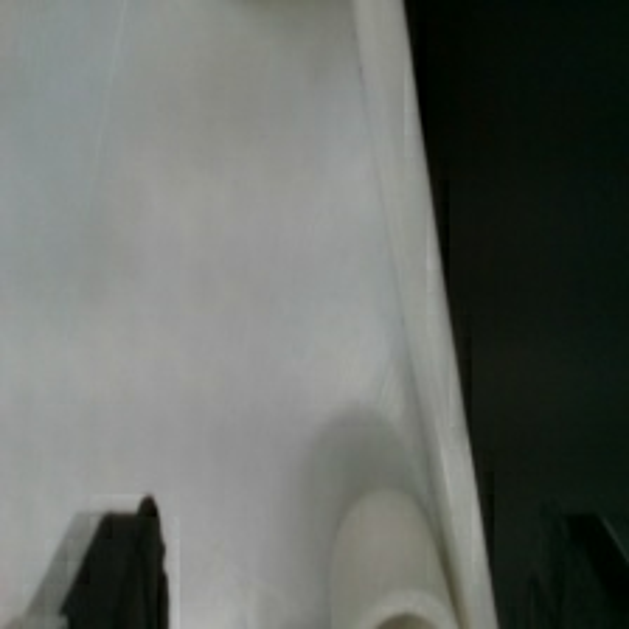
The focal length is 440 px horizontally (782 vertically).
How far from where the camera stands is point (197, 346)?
0.124m

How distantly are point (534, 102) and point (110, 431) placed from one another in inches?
5.00

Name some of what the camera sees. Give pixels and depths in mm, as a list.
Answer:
- round socket (394,548): 122 mm

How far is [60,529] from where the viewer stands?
0.131 metres

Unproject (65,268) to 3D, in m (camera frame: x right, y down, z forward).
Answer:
(-0.067, -0.006, 0.118)

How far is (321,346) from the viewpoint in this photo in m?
0.126

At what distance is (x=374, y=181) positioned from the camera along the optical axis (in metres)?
0.118

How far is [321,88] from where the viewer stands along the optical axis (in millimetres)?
113

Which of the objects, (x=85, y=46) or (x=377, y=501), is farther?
(x=377, y=501)

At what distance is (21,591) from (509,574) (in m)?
0.152

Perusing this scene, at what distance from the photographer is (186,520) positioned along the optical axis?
5.22 inches

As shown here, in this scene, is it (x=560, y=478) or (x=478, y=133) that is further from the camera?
(x=560, y=478)

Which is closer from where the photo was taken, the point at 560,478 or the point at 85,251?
the point at 85,251

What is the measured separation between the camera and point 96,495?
130 mm

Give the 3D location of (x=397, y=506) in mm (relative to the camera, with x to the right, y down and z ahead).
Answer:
(23, 33, 131)

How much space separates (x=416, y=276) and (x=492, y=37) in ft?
0.129

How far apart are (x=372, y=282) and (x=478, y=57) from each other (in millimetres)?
43

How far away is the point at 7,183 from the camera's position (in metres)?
0.113
